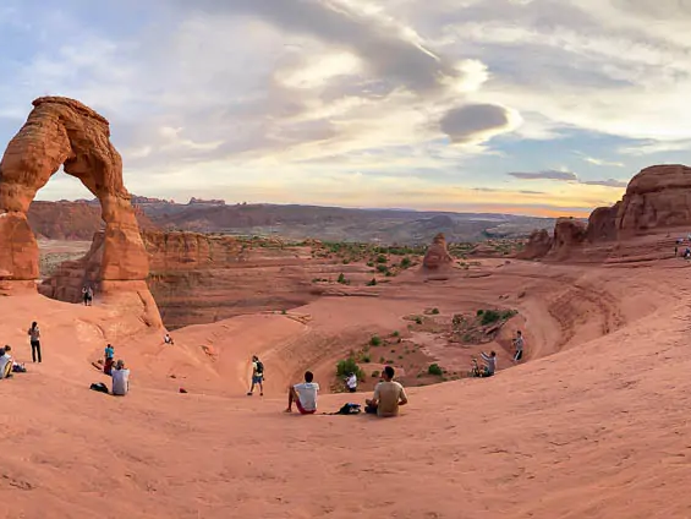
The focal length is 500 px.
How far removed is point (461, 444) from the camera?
7250 mm

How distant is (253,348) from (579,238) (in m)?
31.9

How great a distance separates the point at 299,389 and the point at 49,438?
4.47m

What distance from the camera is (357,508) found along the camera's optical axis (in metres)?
5.63

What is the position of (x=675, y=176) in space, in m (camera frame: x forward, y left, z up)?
(35.52, -24.01, 5.98)

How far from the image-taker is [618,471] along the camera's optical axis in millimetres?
5346

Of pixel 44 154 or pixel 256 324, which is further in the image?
pixel 256 324

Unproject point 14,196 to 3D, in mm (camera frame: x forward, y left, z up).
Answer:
(18798, 12213, 2316)

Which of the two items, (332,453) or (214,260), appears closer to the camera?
(332,453)

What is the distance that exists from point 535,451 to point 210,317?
34396 millimetres

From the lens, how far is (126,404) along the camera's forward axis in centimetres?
1047

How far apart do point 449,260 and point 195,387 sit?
35584 mm

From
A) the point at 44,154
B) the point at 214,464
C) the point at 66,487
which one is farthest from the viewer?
the point at 44,154

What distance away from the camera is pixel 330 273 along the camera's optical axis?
47.7 m

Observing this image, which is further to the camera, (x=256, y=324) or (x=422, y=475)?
(x=256, y=324)

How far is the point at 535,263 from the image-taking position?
147ft

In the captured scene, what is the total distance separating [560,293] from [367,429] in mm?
27091

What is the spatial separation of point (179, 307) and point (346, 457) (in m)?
33.9

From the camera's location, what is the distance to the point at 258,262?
4580cm

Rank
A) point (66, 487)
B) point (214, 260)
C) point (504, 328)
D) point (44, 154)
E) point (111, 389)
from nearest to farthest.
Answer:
1. point (66, 487)
2. point (111, 389)
3. point (44, 154)
4. point (504, 328)
5. point (214, 260)

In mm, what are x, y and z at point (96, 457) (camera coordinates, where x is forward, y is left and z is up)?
(6945, 3413, -2710)

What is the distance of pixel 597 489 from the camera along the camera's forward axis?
5.08m

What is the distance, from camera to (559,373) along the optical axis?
36.9ft
